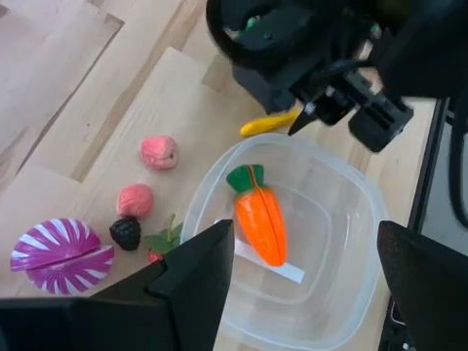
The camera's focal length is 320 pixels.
Question: Is the dark berry at (125, 232) on the gripper's right or left side?
Answer: left

Question: Current distance from fingertips to the orange carrot at (261, 223)? A rough figure will do.
Answer: 16 cm

Question: From the tips of the fingers, how far forward along the approach axis is the dark berry at (125, 232)? A rough figure will do.
Answer: 12 cm

